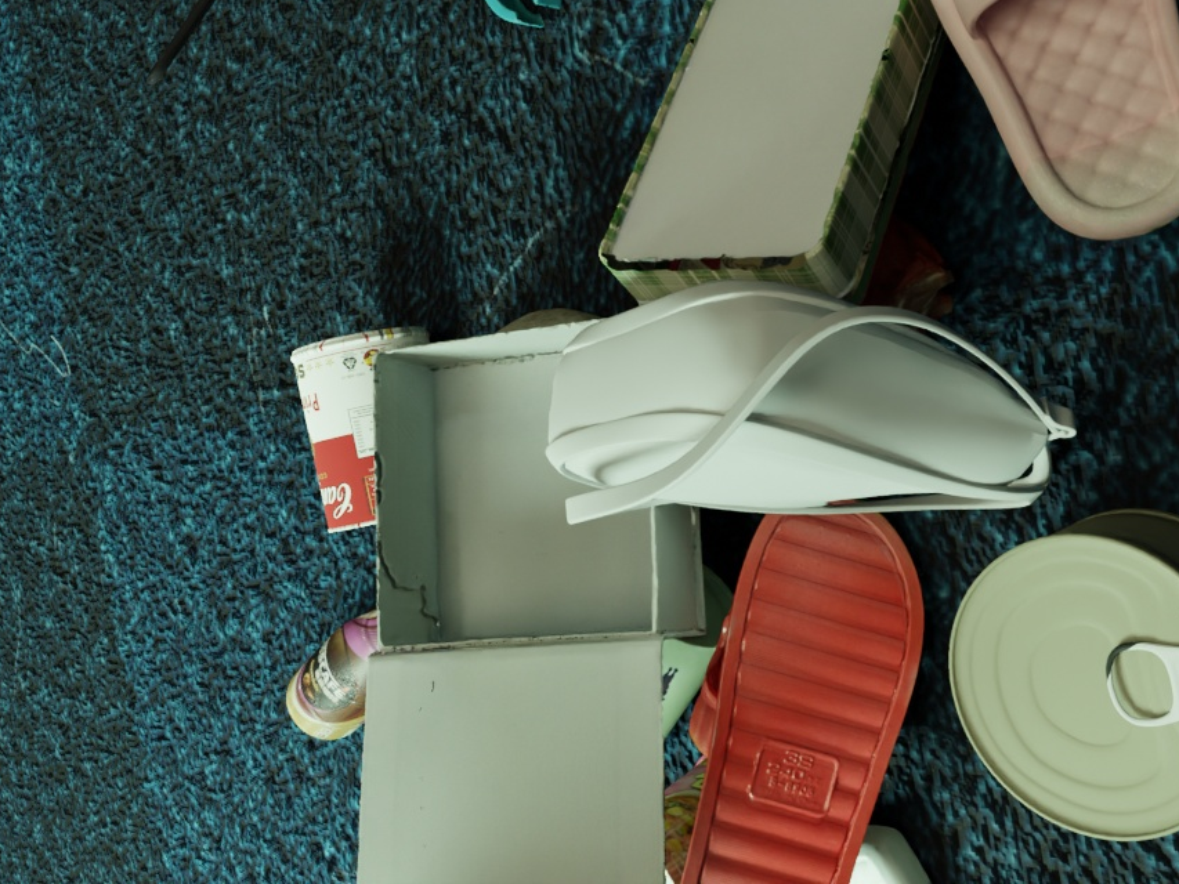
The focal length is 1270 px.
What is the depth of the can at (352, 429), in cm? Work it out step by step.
Edges: (358, 333), (358, 529)
Real size ≈ 12.6 cm
Size in pixels = 529 - 333 = 196 px
Depth = focal length × real size / size in pixels = 1270 × 12.6 / 196 = 81.6 cm
